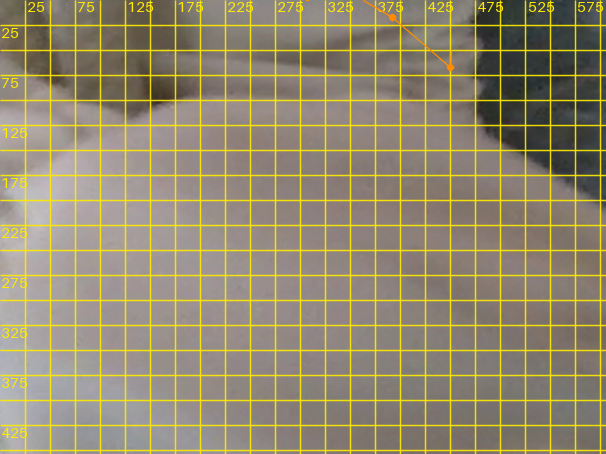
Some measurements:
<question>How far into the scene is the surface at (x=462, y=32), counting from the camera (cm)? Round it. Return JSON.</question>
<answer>{"estimate_cm": 8}</answer>
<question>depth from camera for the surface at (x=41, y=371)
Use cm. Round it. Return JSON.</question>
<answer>{"estimate_cm": 7}</answer>
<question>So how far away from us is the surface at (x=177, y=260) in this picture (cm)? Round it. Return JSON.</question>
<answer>{"estimate_cm": 7}</answer>
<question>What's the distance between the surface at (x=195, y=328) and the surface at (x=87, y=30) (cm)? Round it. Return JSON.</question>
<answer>{"estimate_cm": 3}</answer>
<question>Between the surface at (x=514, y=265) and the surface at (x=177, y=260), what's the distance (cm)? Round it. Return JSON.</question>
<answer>{"estimate_cm": 3}</answer>
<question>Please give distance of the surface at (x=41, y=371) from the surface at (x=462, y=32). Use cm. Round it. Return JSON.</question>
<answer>{"estimate_cm": 5}</answer>
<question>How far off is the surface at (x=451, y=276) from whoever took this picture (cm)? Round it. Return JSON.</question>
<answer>{"estimate_cm": 7}</answer>
